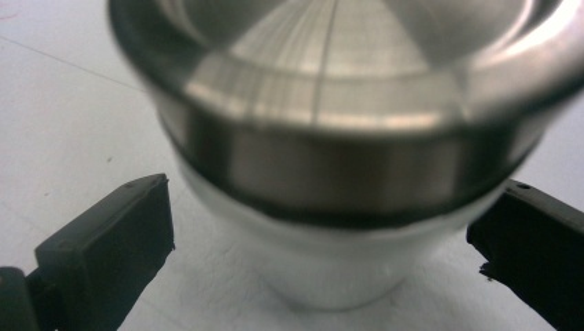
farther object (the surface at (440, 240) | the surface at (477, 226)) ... the surface at (440, 240)
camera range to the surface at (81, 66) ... 0.209 meters
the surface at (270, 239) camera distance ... 0.135 meters
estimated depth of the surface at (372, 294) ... 0.120 meters
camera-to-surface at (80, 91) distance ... 0.195 meters
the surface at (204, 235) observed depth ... 0.138 meters
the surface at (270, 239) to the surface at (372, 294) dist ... 0.048 meters
